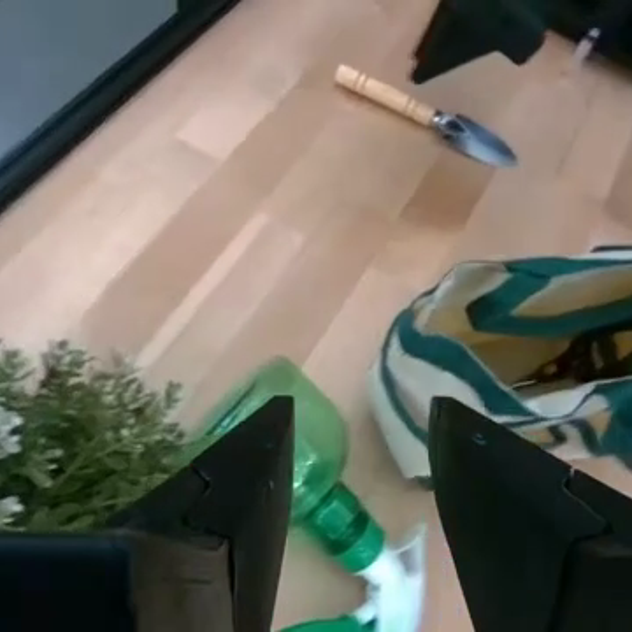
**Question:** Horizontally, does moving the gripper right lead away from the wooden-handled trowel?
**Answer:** No.

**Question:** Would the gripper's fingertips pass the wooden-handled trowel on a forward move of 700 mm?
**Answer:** Yes.

